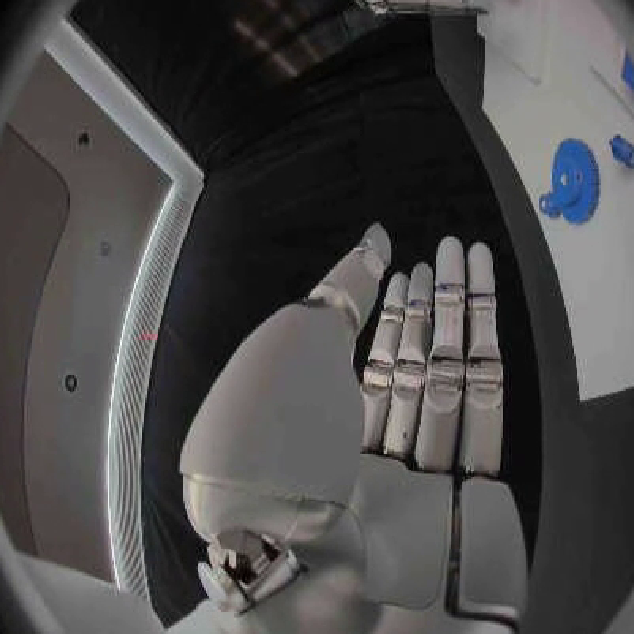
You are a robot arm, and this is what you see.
- For this image, is point column 188, row 204 less than 3.8 metres away from the camera?
- yes
- Point column 399, row 113 vs point column 173, row 136: is the first one nearer the camera?
- yes
- am i right that point column 315, row 217 is further from camera than point column 249, row 117
- no
- Point column 163, row 222 — depth in metres?
- 1.37 metres
- camera to point column 160, row 317 distance pls
I need it in metres.
- 1.30 metres
- Straight-line distance, point column 173, row 136 to point column 399, row 113 in metres?
- 1.71 metres
